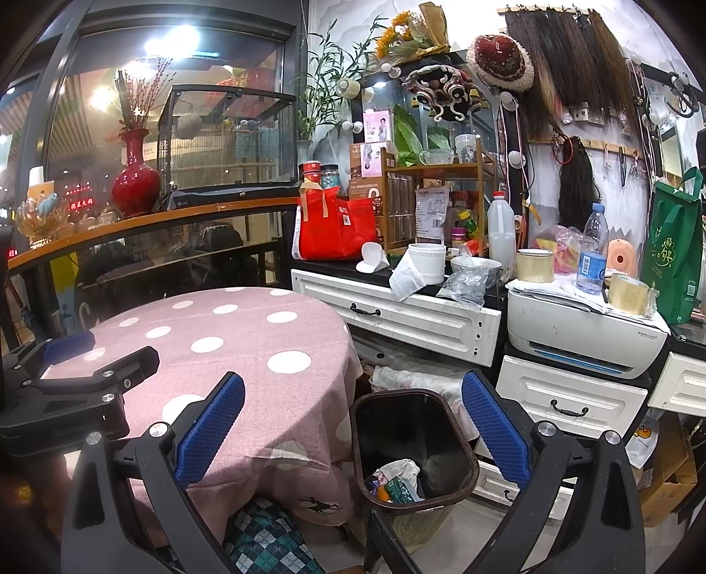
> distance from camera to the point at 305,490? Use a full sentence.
The z-distance from the camera to the point at 305,490 is 12.7 inches.
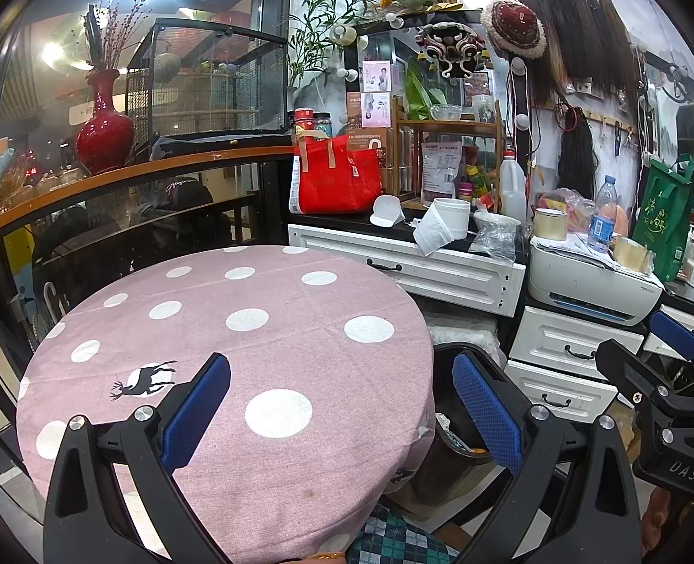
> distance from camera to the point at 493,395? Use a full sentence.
The z-distance from the camera to the point at 493,395 is 3.1 inches.
